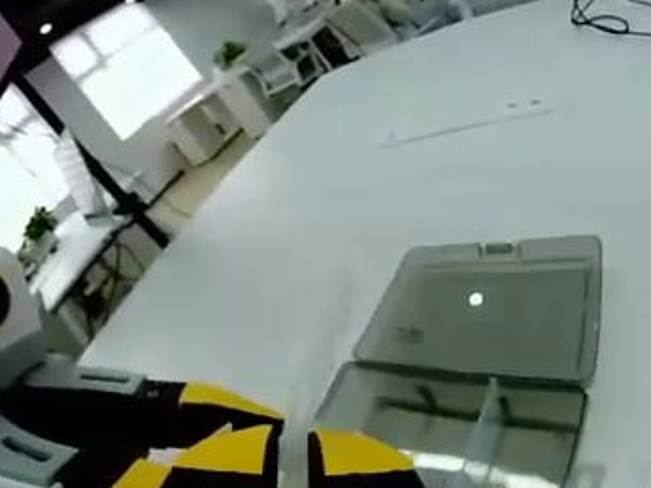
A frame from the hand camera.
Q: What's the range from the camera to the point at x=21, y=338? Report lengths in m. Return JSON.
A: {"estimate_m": 0.138}
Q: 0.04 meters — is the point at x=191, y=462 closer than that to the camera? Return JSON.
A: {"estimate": false}
